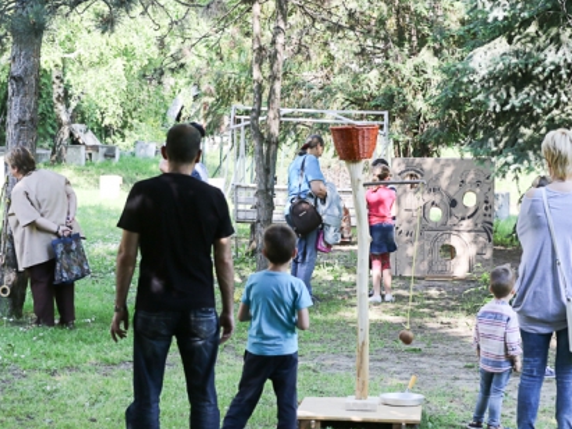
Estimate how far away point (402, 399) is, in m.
6.89
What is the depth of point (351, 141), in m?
6.33
